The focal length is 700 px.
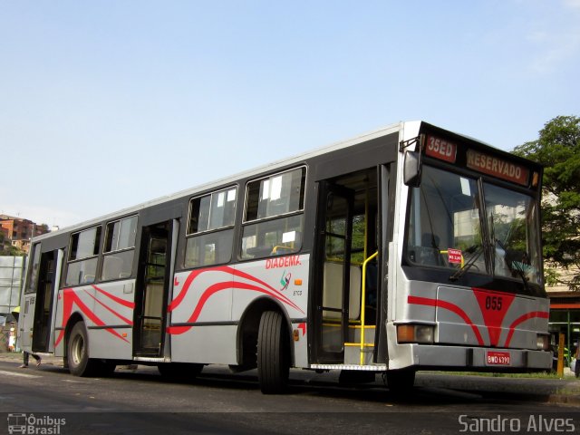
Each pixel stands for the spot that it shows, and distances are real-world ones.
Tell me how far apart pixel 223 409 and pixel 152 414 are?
894mm

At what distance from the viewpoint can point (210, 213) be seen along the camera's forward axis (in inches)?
442

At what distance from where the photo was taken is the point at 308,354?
8727mm

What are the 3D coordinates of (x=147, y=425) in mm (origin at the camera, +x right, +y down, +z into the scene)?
(-1282, 1868, 6281)

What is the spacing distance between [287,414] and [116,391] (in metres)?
3.85

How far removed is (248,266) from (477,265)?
327cm

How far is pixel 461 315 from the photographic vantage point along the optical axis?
7.89 m

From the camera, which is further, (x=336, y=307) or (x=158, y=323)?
(x=158, y=323)

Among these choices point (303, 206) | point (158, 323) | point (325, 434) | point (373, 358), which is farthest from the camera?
point (158, 323)

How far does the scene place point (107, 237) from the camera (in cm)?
1422

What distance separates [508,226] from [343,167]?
222 centimetres

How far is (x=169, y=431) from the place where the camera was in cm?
591

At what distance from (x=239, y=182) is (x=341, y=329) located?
2.91 m

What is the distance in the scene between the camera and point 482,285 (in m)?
8.16

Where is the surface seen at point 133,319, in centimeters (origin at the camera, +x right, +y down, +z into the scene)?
(-283, 185, 1266)

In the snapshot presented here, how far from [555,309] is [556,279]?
750 cm

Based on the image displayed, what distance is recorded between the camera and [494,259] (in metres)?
8.41

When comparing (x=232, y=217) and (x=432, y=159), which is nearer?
(x=432, y=159)

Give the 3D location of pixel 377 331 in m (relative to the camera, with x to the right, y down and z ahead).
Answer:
(0.98, 1.28, 7.86)

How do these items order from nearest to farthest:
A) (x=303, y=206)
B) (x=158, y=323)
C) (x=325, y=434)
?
(x=325, y=434)
(x=303, y=206)
(x=158, y=323)

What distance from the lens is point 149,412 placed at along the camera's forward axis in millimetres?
7238

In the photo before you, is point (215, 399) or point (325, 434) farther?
point (215, 399)

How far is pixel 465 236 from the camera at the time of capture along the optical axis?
27.0 ft
